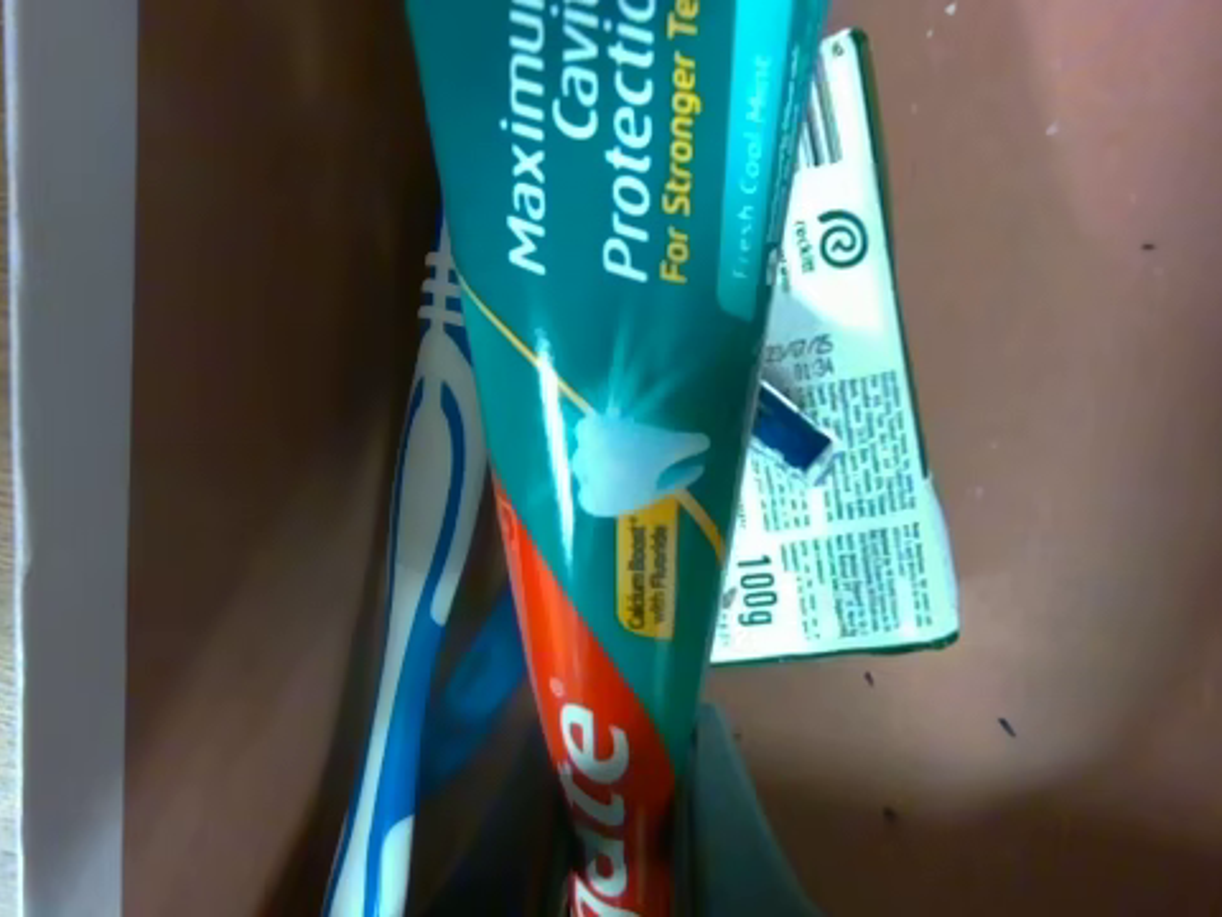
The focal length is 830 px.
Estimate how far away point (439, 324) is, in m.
0.11
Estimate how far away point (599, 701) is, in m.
0.07
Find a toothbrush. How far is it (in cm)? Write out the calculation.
Location: (444, 447)
Edges: (387, 572), (457, 583)
Apparent size = sqrt((457 - 387)^2 + (583 - 572)^2) = 71 px
True size ≈ 1.0 cm
Depth = focal length * true size / apparent size = 830 * 1.0 / 71 = 11.7 cm
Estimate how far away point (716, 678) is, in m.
0.15
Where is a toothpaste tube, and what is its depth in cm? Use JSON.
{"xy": [612, 105], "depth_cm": 5.8}
